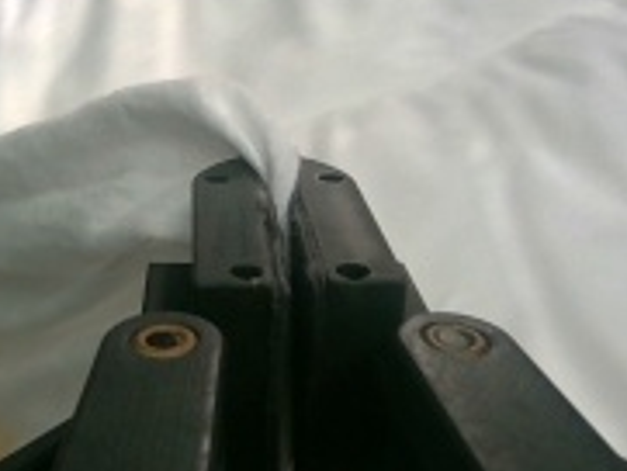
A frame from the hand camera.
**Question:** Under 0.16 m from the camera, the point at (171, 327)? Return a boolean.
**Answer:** true

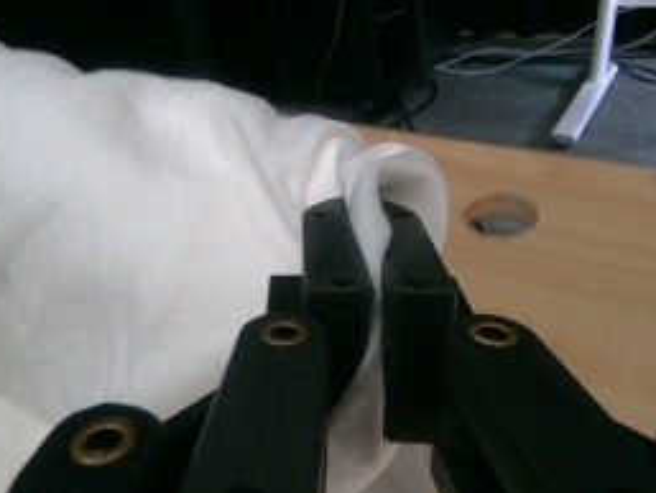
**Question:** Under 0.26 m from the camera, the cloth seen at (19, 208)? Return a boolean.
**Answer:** true

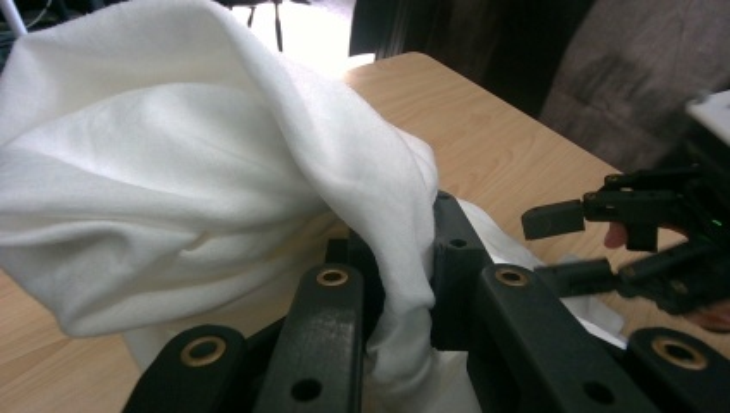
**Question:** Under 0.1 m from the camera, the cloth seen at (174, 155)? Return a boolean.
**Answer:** true

